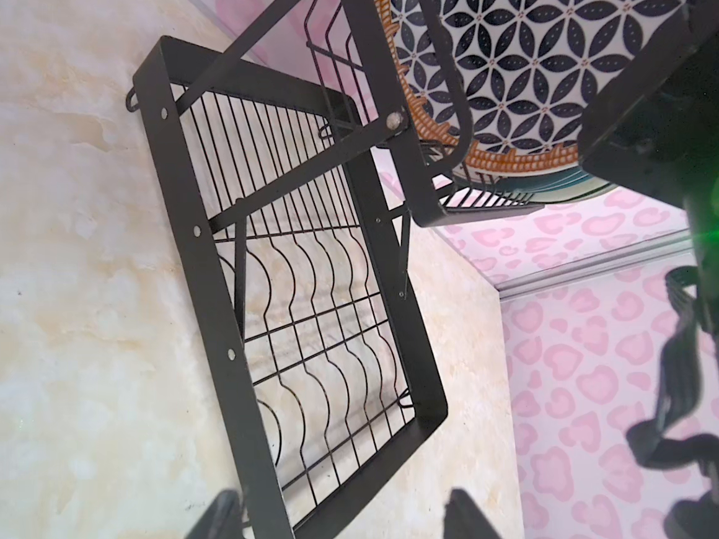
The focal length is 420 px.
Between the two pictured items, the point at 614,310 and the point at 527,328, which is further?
the point at 527,328

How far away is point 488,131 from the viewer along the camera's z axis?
0.26 metres

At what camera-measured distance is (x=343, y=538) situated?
428 mm

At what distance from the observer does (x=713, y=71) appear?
0.12m

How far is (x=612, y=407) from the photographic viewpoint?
31.64 inches

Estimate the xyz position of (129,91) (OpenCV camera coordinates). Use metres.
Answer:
(-0.207, -0.150, 0.367)

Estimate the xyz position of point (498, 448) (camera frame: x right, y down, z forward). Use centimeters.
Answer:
(24.8, 30.5, 75.8)

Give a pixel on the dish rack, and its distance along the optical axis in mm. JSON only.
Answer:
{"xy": [213, 291], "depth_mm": 318}

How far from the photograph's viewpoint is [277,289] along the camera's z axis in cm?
44.1

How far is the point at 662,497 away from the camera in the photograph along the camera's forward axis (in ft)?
2.32

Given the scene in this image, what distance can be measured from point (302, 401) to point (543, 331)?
69.7 centimetres

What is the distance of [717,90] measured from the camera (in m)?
0.12

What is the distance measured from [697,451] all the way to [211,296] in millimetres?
296

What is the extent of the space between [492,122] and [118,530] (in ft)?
1.16

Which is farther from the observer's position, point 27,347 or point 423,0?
point 27,347

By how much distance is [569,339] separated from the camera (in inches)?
35.55

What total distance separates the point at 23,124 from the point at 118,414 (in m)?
0.21

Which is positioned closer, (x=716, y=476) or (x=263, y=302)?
(x=716, y=476)
